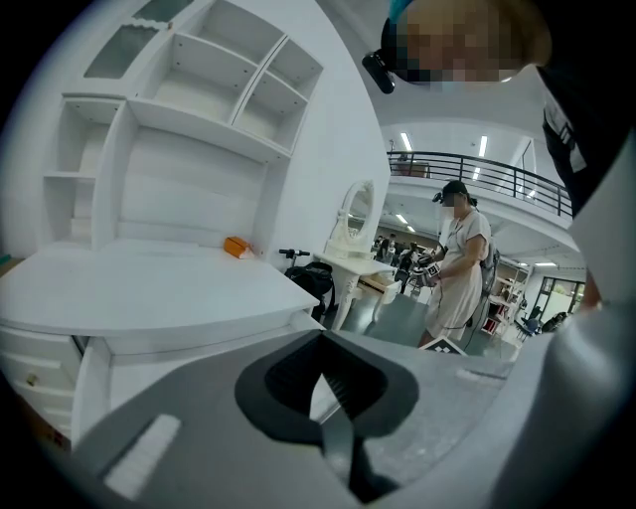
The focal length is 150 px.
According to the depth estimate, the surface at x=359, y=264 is 1263 mm from the camera.
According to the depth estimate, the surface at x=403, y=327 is 2094 mm from the camera.
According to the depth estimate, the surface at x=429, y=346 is 184 mm from the camera.
